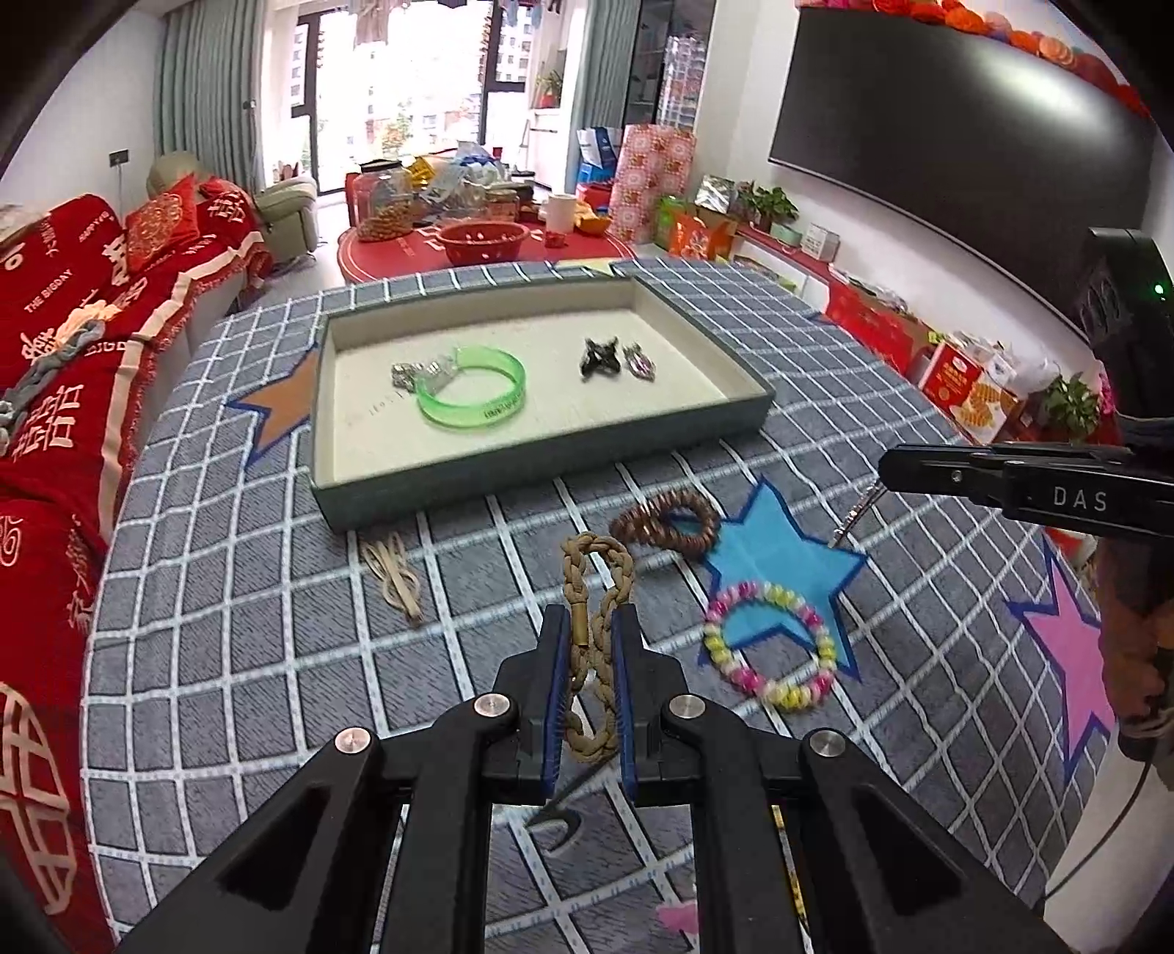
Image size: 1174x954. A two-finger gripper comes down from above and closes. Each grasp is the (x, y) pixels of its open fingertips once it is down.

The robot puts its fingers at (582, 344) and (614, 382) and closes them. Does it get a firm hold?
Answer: Yes

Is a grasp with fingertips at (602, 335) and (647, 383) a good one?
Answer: No

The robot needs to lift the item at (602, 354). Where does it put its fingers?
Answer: [[553, 354], [644, 378]]

